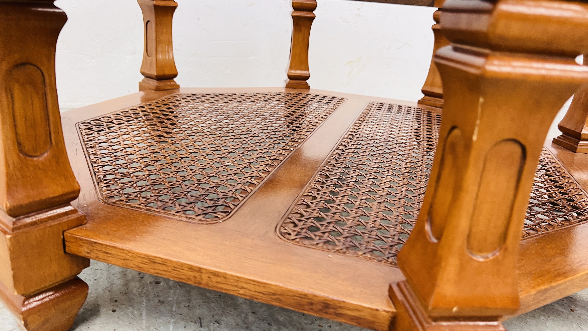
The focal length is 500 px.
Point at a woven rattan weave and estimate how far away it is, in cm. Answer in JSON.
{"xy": [197, 149], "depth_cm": 59.8}
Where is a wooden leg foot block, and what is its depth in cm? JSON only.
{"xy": [157, 85], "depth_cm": 80.9}
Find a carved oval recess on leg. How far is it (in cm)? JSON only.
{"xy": [495, 198], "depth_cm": 32.2}
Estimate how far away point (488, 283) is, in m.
0.333
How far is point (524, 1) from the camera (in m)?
0.291
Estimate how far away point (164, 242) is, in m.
0.419
